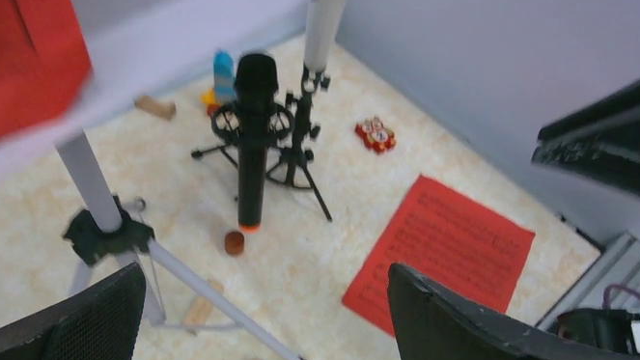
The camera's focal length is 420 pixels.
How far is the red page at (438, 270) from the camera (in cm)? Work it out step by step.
Actual size ≈ 20.8 cm
Opposite edges: (379, 239), (506, 307)
Apparent size = √((506 − 379)² + (307 − 239)²) = 144 px
Depth = focal length × actual size / apparent size = 420 × 20.8 / 144 = 60.7 cm
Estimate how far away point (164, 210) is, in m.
0.664
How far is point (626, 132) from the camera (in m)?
0.256
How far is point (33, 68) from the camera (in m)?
0.141
